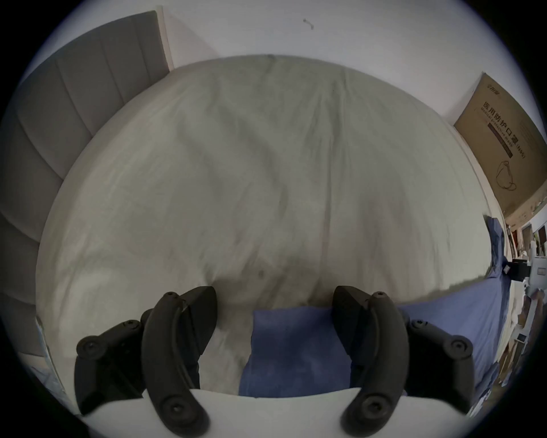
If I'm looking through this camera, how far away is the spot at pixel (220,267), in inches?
3.8 in.
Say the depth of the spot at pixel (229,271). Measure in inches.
3.7 in.
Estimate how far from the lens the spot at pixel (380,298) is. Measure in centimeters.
6.5 cm.
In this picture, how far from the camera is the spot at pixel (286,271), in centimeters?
9.7 cm.
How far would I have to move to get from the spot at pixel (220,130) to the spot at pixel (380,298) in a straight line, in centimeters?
19.6 cm.
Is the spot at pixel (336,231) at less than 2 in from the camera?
No.
